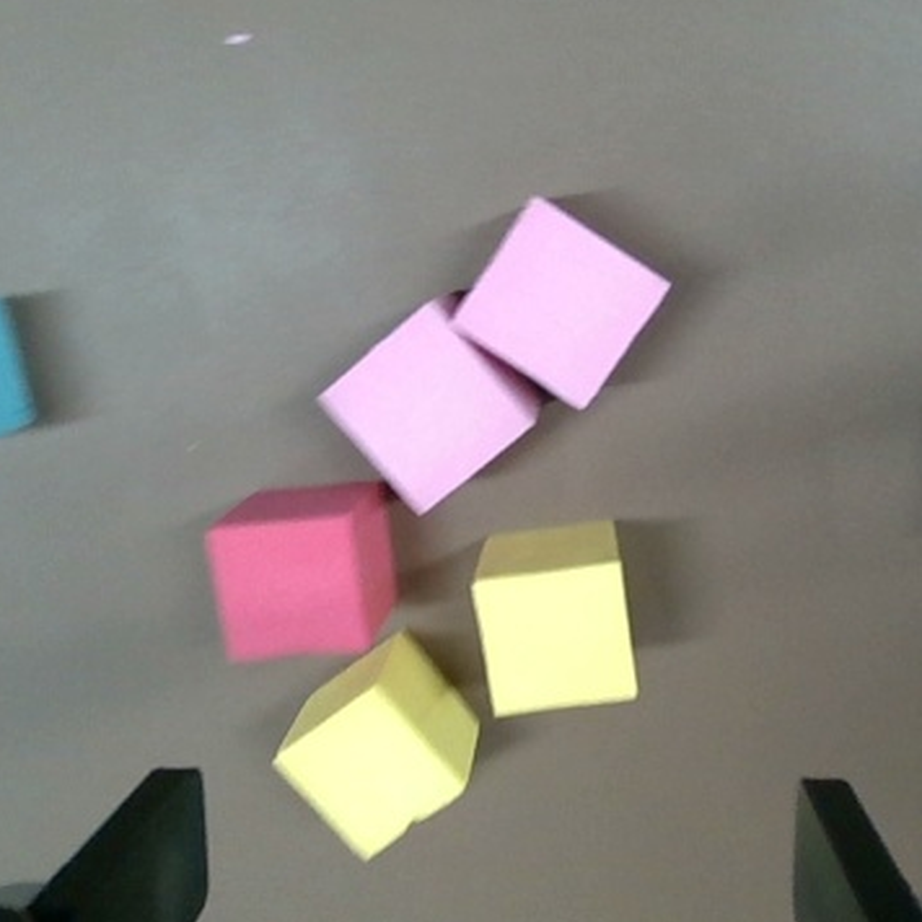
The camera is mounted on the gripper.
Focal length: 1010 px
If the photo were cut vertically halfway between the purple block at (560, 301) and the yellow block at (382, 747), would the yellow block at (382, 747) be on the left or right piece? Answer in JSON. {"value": "left"}
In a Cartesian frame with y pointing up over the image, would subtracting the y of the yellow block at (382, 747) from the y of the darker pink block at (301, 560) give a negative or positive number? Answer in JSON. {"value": "positive"}
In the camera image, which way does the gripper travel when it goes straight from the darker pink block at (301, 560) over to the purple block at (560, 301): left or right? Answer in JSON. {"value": "right"}
